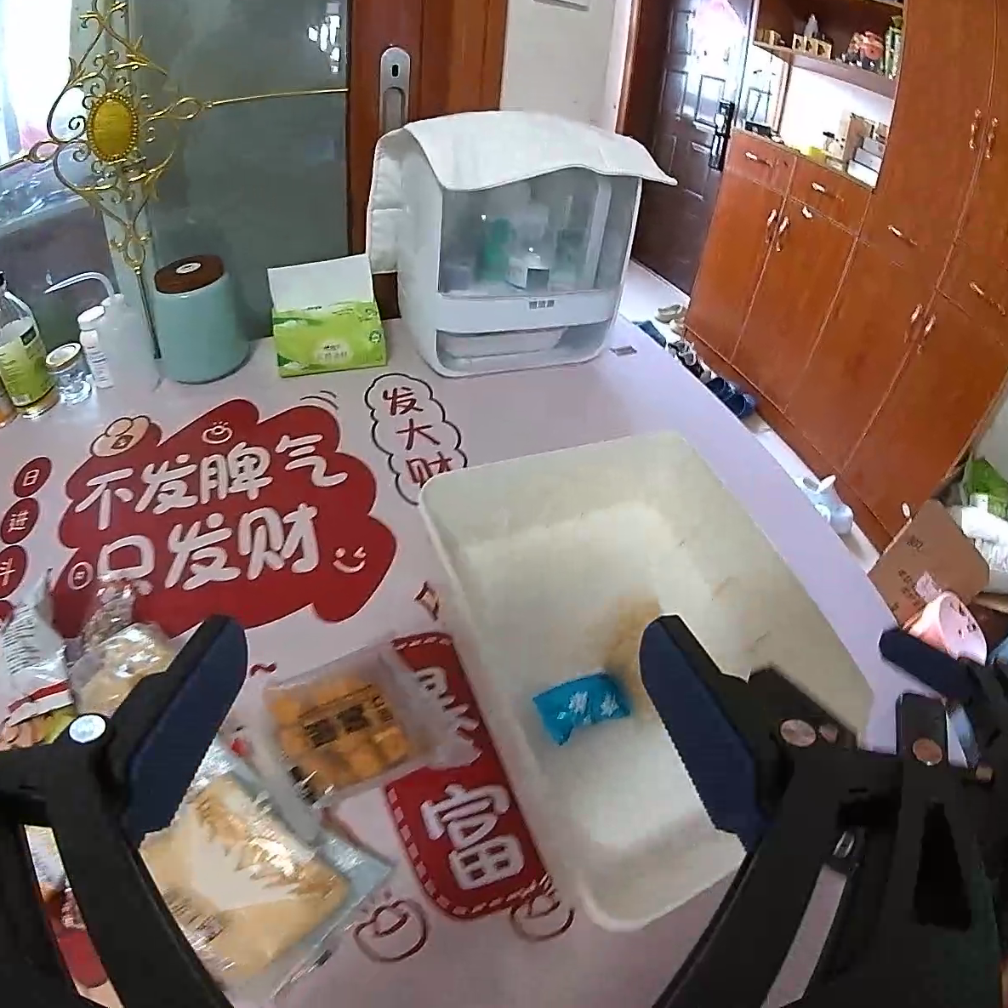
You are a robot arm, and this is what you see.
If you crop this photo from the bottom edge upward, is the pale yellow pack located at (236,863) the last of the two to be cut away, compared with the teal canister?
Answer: no
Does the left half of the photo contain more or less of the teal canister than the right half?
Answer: more
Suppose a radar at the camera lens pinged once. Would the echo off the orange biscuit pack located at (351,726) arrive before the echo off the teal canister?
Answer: yes
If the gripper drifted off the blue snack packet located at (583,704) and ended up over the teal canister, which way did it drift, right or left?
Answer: left
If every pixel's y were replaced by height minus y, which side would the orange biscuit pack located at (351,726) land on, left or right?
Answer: left
